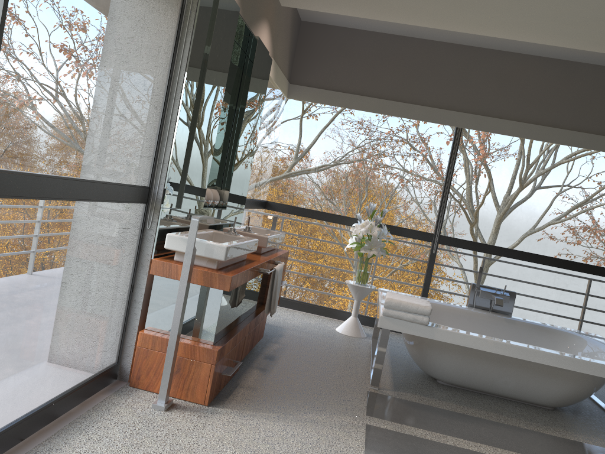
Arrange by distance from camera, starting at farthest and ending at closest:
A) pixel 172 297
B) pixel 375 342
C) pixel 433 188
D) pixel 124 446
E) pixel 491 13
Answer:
pixel 433 188
pixel 375 342
pixel 491 13
pixel 172 297
pixel 124 446

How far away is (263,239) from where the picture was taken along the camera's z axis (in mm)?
3839

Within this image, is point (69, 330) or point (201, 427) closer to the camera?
point (201, 427)

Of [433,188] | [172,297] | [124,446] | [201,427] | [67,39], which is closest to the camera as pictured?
[124,446]

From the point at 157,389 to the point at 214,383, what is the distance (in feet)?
1.01

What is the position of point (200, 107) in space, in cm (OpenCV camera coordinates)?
(-60, -66, 306)

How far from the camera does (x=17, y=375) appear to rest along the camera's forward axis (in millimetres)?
4715

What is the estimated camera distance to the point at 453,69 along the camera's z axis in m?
5.28

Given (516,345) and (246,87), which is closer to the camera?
(516,345)

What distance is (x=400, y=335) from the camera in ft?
17.5

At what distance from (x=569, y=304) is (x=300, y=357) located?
5839mm

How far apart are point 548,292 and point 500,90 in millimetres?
2910

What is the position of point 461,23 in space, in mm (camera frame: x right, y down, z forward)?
(1260, -1575, 4162)

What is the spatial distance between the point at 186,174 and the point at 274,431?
4.91 ft

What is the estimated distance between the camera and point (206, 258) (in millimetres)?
2850

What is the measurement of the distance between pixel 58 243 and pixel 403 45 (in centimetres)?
2943

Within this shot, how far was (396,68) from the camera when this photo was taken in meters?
5.35

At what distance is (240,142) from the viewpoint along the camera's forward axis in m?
4.03

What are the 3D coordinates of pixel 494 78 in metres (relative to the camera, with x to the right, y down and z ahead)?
(1.91, -1.42, 5.22)

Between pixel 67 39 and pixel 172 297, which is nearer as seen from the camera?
pixel 172 297

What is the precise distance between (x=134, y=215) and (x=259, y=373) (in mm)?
2497

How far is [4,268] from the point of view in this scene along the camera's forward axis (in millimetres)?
30657

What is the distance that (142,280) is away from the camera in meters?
2.87
